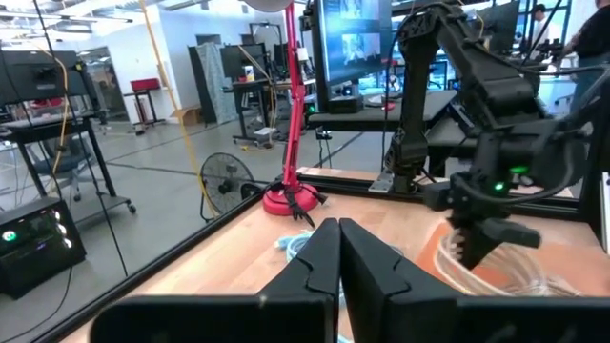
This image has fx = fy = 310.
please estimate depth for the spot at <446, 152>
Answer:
Its depth is about 1.045 m.
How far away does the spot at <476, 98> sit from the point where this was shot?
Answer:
0.408 m from the camera.
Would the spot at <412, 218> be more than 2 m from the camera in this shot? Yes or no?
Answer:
no
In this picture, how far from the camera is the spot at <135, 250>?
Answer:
Close to 2.406 m.
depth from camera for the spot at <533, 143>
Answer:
Estimated at 0.348 m.
